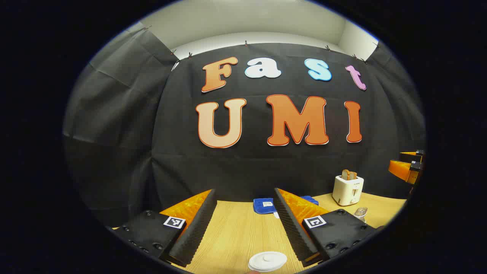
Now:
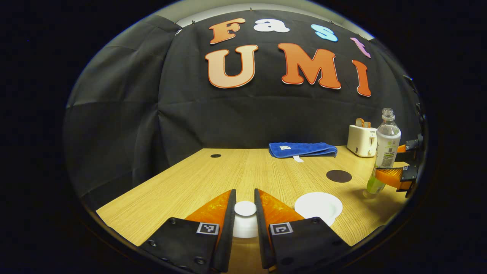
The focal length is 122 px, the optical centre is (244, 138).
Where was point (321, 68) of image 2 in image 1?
[309, 123]
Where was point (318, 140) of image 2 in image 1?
[302, 193]
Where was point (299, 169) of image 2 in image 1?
[274, 225]
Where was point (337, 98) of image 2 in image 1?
[324, 153]
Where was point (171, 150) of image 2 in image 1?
[163, 194]
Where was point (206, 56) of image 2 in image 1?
[197, 107]
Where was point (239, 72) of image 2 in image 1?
[227, 131]
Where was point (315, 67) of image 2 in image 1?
[303, 123]
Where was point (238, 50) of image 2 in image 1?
[226, 104]
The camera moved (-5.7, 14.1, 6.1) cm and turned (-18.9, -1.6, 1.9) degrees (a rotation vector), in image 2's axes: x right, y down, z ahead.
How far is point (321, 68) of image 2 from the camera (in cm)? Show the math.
Match in image 1: (309, 123)
Lens distortion: too large to triangulate
Depth ≈ 46.4 cm
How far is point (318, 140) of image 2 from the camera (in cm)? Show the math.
Match in image 1: (302, 193)
Lens distortion: too large to triangulate
Depth ≈ 62.0 cm
